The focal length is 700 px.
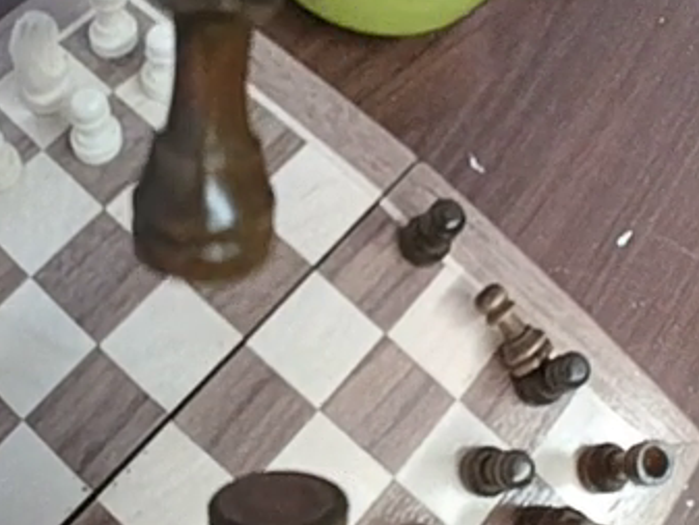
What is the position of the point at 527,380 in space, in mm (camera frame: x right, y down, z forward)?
(54, 35, 203)

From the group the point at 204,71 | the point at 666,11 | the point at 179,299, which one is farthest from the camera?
the point at 666,11

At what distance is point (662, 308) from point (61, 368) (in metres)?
0.22

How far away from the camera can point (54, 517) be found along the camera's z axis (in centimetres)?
16.9

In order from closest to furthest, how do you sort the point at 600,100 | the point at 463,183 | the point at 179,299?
the point at 179,299 → the point at 463,183 → the point at 600,100

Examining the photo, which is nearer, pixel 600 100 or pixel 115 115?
pixel 115 115

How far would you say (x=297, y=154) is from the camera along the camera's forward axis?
8.71 inches

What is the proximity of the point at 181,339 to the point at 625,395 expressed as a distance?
0.473ft

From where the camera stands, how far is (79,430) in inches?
7.03

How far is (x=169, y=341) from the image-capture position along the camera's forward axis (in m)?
0.19

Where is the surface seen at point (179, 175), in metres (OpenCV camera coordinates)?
(-0.017, -0.009, 0.070)

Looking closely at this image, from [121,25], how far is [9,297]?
0.10 metres

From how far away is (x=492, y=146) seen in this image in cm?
27.0

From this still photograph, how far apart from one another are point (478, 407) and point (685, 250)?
0.14 m

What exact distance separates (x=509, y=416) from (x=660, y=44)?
21.7 centimetres

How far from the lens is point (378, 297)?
0.21 meters

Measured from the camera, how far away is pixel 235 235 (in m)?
0.07

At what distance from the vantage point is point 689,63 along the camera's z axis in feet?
1.04

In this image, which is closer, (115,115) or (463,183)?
(115,115)

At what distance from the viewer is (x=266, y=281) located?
20.5 cm

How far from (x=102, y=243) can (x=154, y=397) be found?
0.05 meters

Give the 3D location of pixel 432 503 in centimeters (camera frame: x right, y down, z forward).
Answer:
(2.5, 6.9, 19.4)
